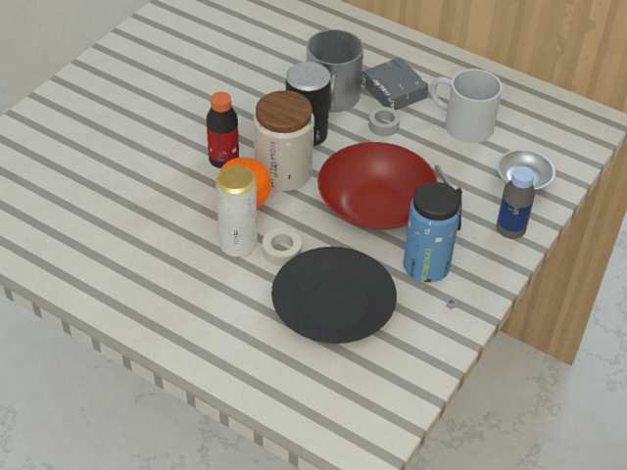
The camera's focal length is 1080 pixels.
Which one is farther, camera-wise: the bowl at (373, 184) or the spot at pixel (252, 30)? the spot at pixel (252, 30)
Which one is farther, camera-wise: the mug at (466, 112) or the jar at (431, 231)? the mug
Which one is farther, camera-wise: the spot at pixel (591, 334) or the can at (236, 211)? the spot at pixel (591, 334)
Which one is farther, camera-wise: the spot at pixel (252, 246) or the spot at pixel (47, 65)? the spot at pixel (47, 65)
